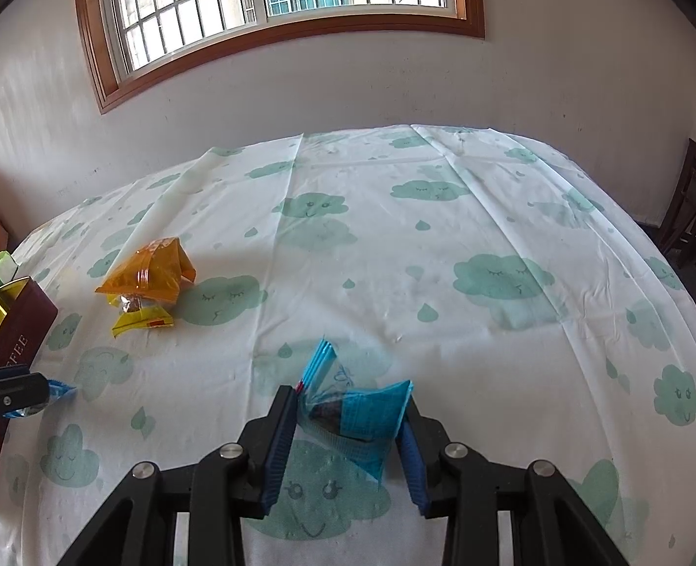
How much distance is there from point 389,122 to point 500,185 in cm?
85.4

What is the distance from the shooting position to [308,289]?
0.180 m

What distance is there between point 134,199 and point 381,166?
1.211 ft

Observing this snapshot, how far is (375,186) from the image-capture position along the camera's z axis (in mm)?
273

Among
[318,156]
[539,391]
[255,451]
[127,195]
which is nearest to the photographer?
[255,451]

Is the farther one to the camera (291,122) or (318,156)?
(291,122)

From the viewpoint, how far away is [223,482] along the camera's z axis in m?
0.056

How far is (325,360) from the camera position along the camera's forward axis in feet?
0.365

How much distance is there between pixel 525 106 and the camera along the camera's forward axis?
866 millimetres

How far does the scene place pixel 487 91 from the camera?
0.854 metres

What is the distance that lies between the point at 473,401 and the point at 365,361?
55 mm

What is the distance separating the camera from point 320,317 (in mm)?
163

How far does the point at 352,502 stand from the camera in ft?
0.306

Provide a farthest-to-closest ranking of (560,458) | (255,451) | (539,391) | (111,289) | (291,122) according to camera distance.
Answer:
(291,122) > (111,289) > (539,391) > (560,458) > (255,451)

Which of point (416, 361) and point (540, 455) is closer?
point (540, 455)

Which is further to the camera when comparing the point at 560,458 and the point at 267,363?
the point at 267,363

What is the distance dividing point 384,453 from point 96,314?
9.73 inches

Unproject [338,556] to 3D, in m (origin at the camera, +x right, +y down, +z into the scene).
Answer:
(-0.003, 0.100, 0.077)

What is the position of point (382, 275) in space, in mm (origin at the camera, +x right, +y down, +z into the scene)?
(21, -4, 183)

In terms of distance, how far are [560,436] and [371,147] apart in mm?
359

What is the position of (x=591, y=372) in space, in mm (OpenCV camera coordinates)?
(132, 43, 118)

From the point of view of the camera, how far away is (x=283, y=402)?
0.311ft

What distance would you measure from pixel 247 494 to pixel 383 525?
6.1 cm
